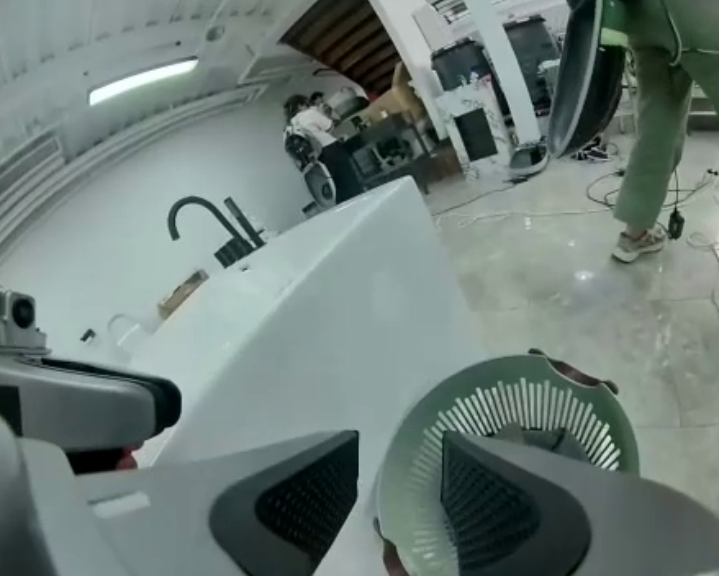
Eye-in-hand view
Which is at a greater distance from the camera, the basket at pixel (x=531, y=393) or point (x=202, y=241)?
point (x=202, y=241)

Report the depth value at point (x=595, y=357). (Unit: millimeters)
approx. 449mm

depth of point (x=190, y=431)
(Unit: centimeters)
approx. 16.2cm

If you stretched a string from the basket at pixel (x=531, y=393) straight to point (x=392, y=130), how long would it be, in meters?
approx. 2.501m

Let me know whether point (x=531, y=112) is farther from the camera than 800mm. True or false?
true

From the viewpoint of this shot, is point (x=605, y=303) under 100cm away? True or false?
true

